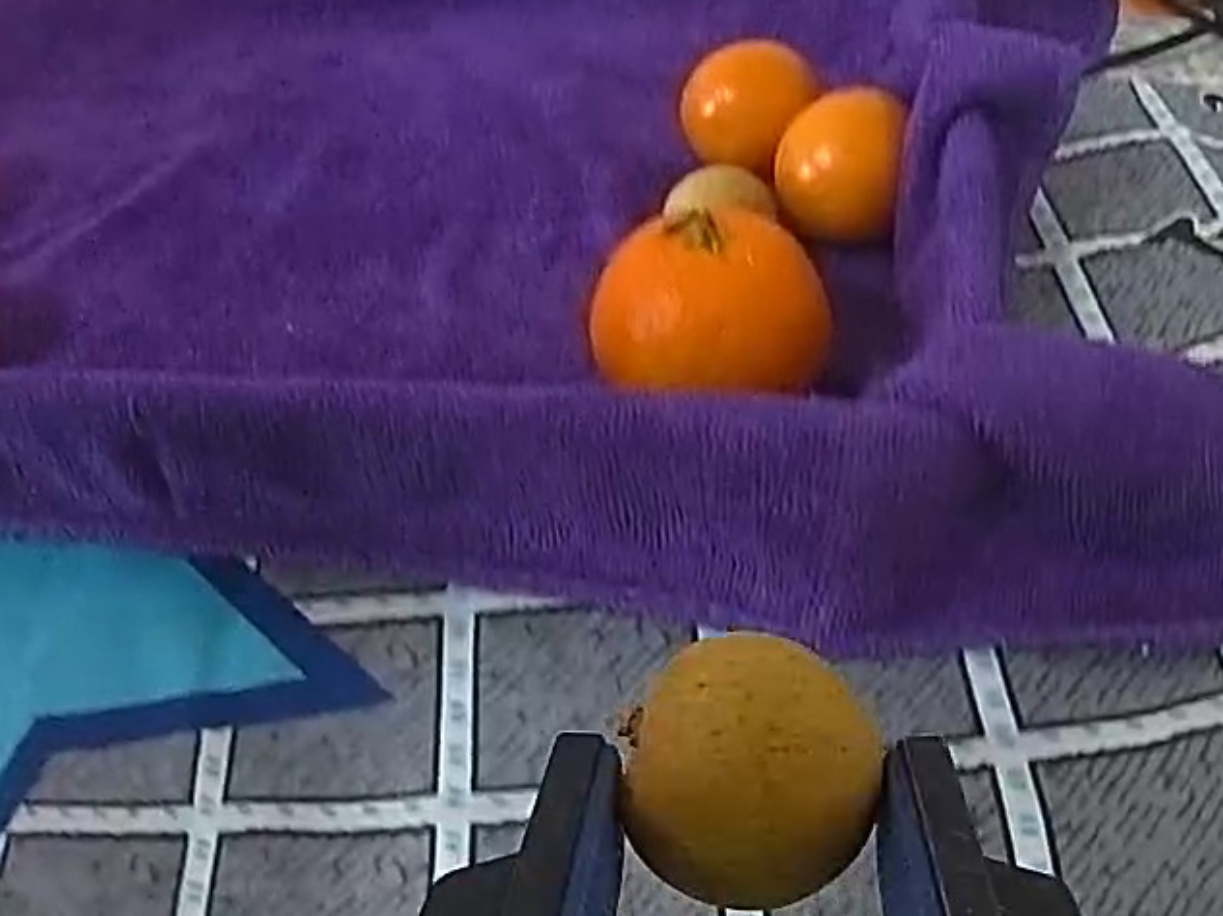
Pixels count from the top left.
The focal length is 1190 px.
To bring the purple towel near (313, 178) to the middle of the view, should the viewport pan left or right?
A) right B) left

B

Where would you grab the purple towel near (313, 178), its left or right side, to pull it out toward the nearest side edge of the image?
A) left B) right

A

